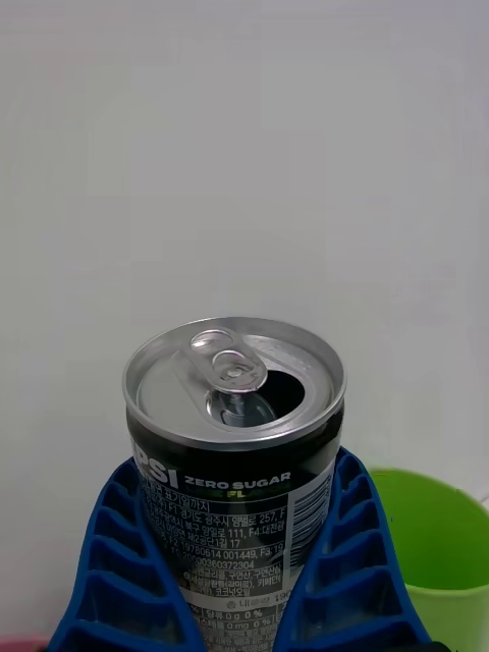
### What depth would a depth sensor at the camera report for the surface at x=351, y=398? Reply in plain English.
The camera sees the surface at x=351, y=398 at a depth of 0.428 metres.

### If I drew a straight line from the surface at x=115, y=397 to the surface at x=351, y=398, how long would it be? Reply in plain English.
distance from the surface at x=115, y=397 to the surface at x=351, y=398 is roughly 0.255 metres

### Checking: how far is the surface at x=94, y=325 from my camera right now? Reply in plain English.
The camera depth at the surface at x=94, y=325 is 0.267 metres.

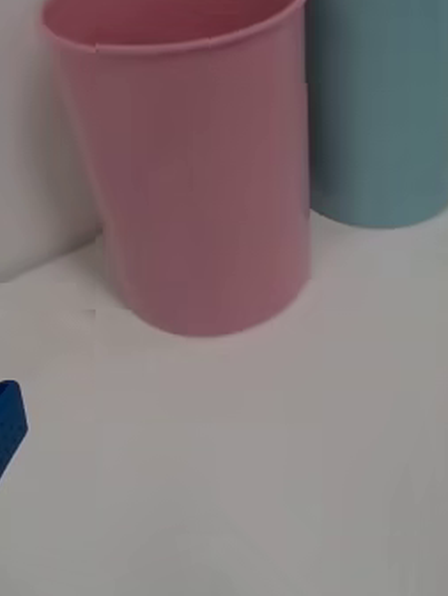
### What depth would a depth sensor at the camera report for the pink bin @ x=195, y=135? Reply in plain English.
The camera sees the pink bin @ x=195, y=135 at a depth of 0.388 metres.

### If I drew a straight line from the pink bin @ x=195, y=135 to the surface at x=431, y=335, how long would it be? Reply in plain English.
distance from the pink bin @ x=195, y=135 to the surface at x=431, y=335 is roughly 0.217 metres

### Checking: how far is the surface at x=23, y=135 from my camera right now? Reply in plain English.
The camera depth at the surface at x=23, y=135 is 0.512 metres.

